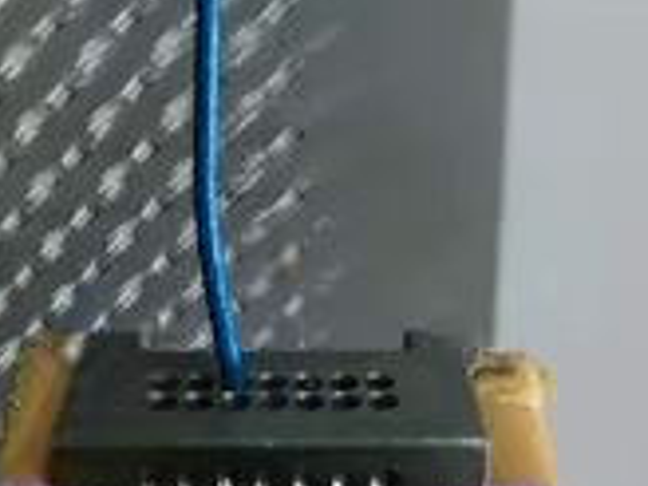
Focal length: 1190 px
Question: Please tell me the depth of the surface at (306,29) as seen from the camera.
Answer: 313 mm

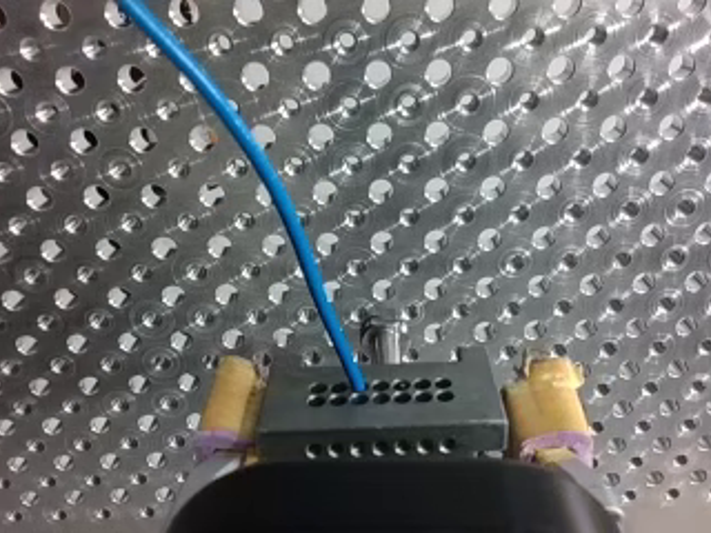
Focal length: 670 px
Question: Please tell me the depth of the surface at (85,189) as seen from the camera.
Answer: 240 mm

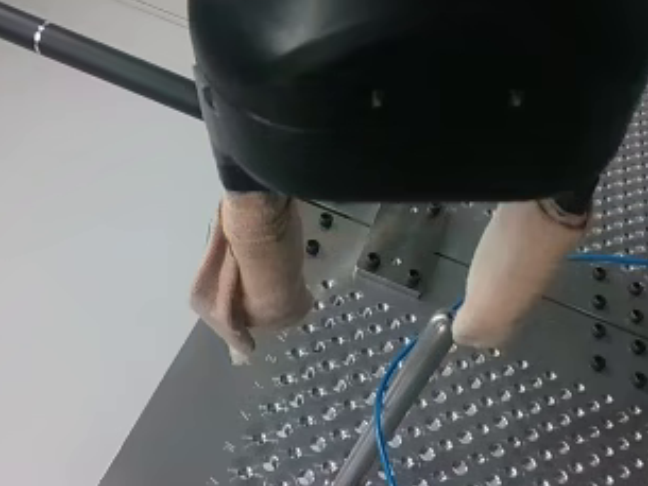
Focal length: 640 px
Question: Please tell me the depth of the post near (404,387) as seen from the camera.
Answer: 249 mm

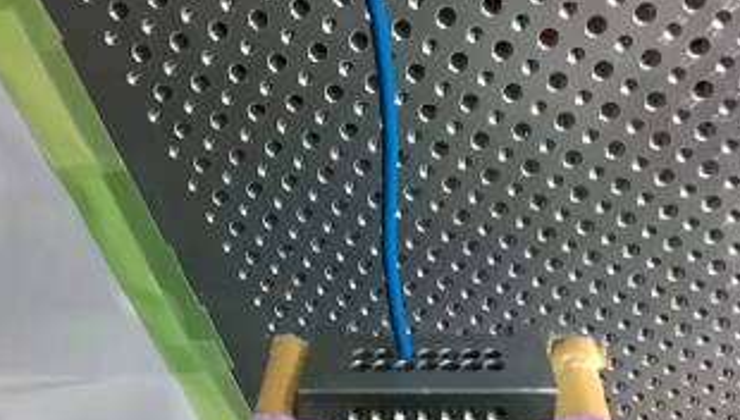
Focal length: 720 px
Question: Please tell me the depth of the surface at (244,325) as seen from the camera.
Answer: 434 mm

